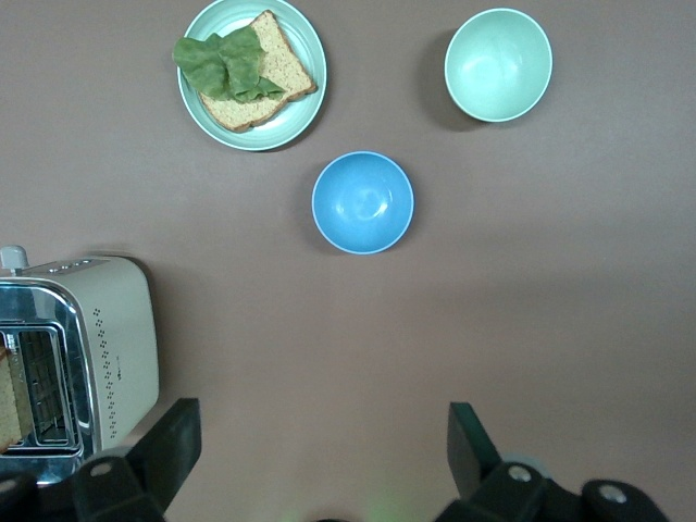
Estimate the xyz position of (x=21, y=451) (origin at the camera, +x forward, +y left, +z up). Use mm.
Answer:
(492, 388, -219)

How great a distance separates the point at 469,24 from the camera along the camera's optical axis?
52.7 cm

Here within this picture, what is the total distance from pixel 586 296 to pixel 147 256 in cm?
65.9

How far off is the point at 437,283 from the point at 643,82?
396 mm

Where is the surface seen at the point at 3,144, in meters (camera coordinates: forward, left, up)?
(0.599, 0.498, 0.174)

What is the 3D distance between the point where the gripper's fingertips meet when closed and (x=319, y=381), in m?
0.51

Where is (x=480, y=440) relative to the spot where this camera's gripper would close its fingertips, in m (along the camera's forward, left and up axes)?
(-0.043, -0.048, 0.011)

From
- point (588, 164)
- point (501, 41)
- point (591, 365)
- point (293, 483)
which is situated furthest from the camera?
point (293, 483)

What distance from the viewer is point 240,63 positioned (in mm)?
542

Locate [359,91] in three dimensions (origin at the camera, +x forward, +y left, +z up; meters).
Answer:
(0.585, -0.011, 0.242)

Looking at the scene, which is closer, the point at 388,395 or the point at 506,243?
the point at 506,243

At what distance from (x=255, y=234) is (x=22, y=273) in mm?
280

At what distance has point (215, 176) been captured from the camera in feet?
1.99

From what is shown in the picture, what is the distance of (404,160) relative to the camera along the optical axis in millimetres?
600

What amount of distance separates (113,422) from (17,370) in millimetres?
122

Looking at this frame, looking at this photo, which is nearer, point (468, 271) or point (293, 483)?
point (468, 271)

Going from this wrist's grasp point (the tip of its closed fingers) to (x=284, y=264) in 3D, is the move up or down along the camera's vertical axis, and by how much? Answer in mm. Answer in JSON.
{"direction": "up", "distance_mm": 64}

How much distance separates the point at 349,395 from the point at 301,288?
0.18m

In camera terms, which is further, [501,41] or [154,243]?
[154,243]

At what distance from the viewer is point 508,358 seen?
644 millimetres

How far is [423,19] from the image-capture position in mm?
567

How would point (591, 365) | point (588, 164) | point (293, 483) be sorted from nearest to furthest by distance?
point (588, 164), point (591, 365), point (293, 483)

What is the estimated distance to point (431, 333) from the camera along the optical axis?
0.64m

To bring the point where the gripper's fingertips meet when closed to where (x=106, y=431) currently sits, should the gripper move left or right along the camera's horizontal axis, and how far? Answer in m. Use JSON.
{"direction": "left", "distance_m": 0.287}

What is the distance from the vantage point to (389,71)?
1.901ft

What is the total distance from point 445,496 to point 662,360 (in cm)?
40.1

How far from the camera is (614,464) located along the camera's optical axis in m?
0.67
